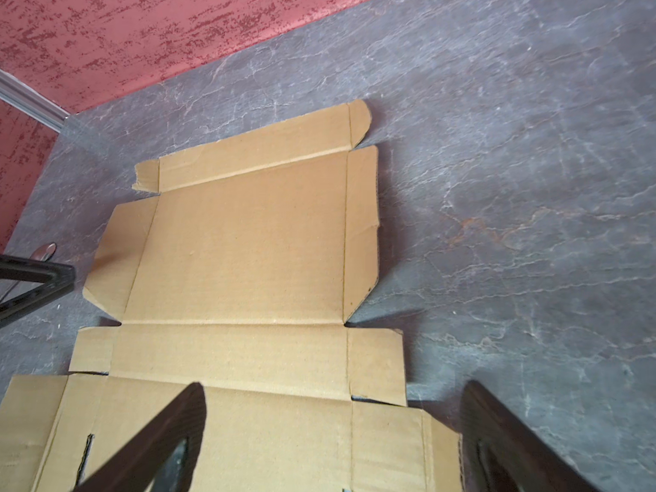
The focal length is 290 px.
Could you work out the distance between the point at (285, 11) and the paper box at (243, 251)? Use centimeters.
about 33.9 centimeters
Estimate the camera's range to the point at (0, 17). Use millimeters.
about 447 millimeters
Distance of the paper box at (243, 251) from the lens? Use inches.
about 11.9 inches
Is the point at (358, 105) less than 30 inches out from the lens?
yes
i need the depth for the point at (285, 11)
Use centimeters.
about 40.4 centimeters
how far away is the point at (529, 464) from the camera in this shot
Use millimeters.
about 64 millimeters
